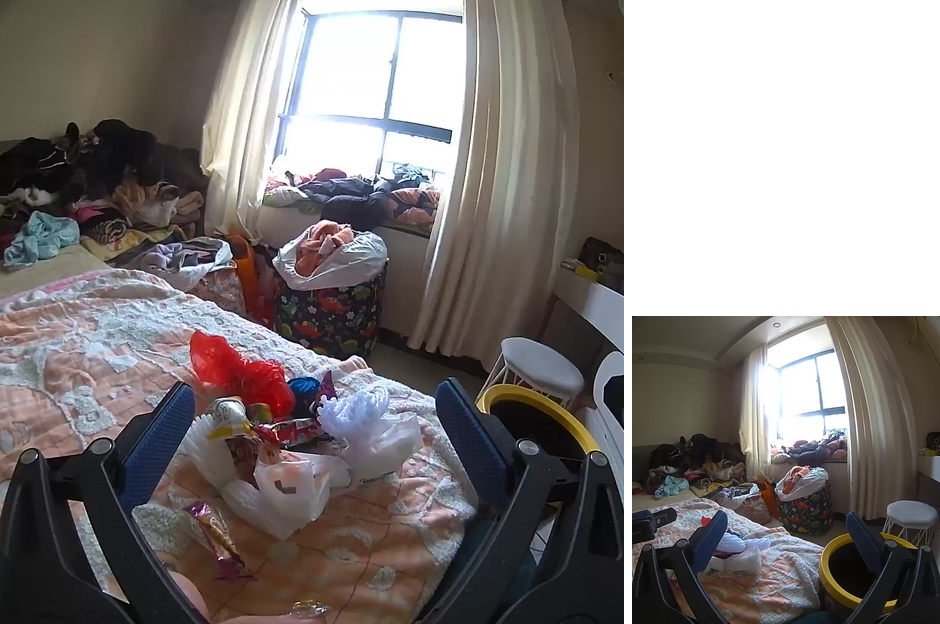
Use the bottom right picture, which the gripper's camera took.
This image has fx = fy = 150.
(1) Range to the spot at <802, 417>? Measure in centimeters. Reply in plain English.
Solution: The spot at <802, 417> appears at a camera distance of 243.3 centimeters.
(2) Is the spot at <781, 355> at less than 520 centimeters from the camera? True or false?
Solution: True.
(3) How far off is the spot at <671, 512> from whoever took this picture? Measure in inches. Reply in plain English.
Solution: The distance from the camera to the spot at <671, 512> is 5.5 inches.
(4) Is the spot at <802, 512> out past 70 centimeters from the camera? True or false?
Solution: True.
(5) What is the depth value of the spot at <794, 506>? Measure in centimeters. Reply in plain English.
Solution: The spot at <794, 506> lies at roughly 124.2 centimeters from the camera.
